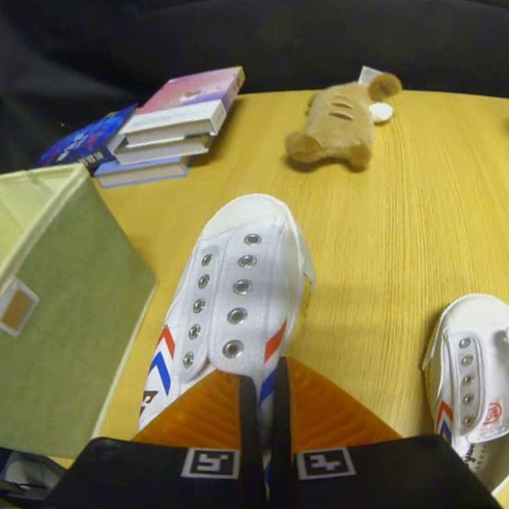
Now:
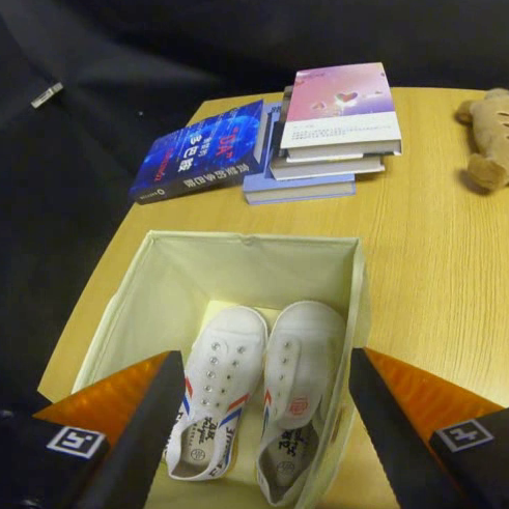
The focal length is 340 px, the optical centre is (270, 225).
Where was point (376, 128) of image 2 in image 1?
[196, 112]
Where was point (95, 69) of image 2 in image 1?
[26, 82]
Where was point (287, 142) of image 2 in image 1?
[126, 129]
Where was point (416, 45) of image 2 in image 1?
[288, 51]
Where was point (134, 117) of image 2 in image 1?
[55, 127]
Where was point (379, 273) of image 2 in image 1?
[177, 238]
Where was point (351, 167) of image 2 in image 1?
[180, 150]
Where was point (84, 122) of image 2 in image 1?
[11, 129]
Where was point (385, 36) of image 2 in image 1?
[259, 45]
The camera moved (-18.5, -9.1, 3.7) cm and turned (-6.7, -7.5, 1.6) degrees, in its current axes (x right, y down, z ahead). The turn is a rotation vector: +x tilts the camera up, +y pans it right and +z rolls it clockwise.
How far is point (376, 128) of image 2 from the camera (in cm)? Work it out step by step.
In image 1: (196, 112)
Lens distortion: too large to triangulate
Estimated depth ~ 39.8 cm
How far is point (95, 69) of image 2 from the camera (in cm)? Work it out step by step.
In image 1: (26, 82)
Lens distortion: too large to triangulate
Estimated depth ~ 74.4 cm
